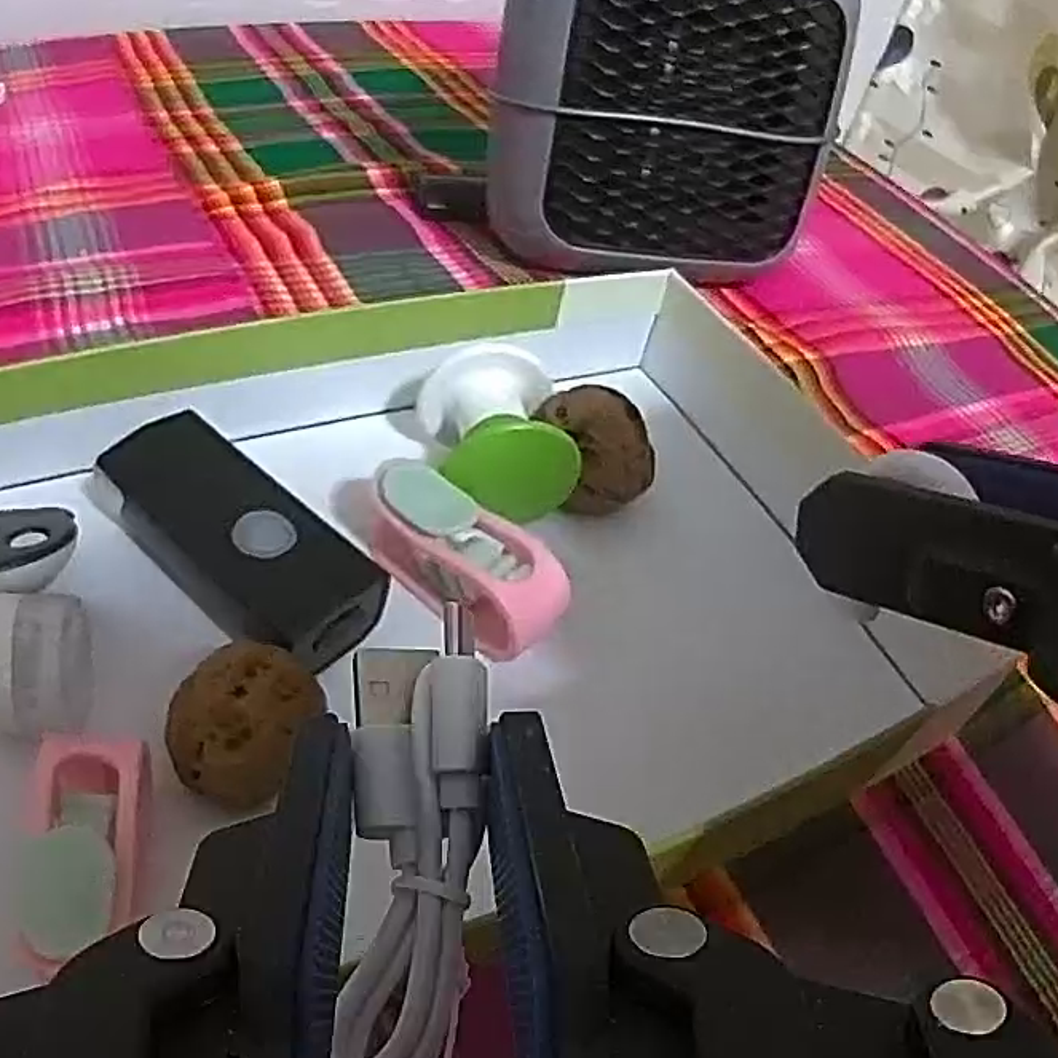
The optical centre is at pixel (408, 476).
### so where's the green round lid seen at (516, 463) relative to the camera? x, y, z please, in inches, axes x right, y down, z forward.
[0.9, -0.3, 8.5]

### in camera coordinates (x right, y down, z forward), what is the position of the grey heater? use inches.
[3.1, -5.4, 10.4]

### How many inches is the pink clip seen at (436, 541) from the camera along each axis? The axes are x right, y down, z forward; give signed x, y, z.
[0.2, 0.4, 8.0]

